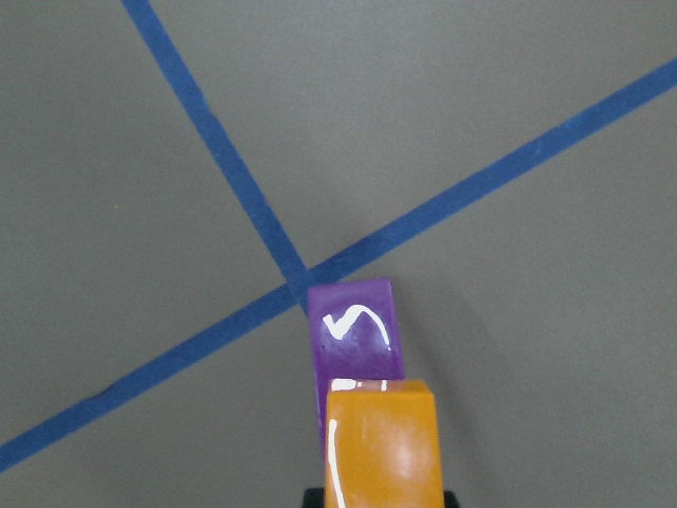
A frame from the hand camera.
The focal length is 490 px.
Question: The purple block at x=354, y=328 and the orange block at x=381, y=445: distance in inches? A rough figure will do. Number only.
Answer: 2

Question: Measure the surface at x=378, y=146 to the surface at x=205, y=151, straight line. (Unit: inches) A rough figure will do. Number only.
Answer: 3

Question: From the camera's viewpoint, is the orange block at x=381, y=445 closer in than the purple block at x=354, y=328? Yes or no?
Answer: Yes

